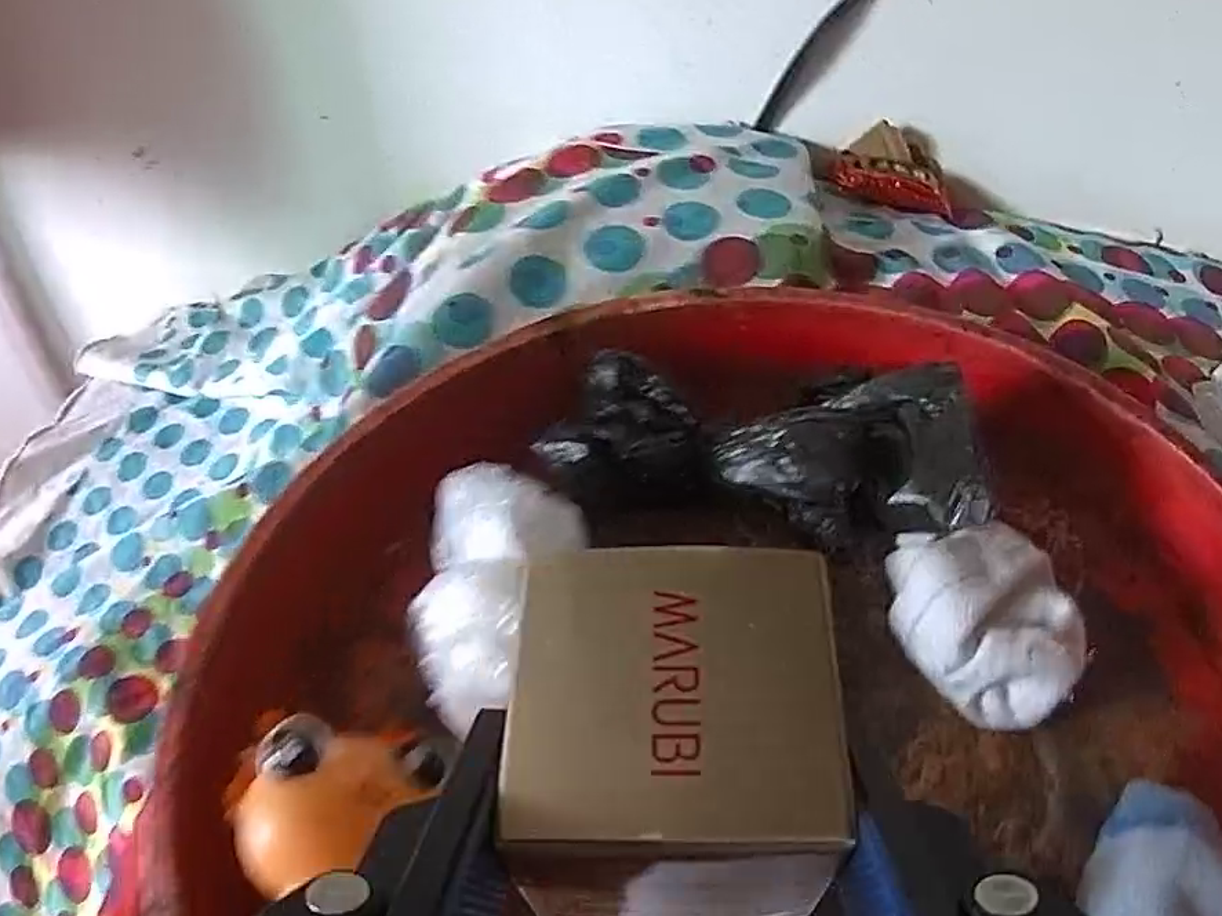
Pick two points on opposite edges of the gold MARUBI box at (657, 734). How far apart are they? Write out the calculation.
Physical size ≈ 4.1 cm
Opposite edges: (506, 734), (843, 734)
Size in pixels = 843 - 506 = 337 px
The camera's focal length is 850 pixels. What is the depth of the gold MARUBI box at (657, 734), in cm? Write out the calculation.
Depth = focal length · physical size / size in pixels = 850 · 4.1 / 337 = 10.3 cm
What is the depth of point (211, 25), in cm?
41.3
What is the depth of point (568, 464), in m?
0.25
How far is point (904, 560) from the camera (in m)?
0.23
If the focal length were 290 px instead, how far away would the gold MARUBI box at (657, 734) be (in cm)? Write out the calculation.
Depth = focal length · physical size / size in pixels = 290 · 4.1 / 337 = 3.5 cm
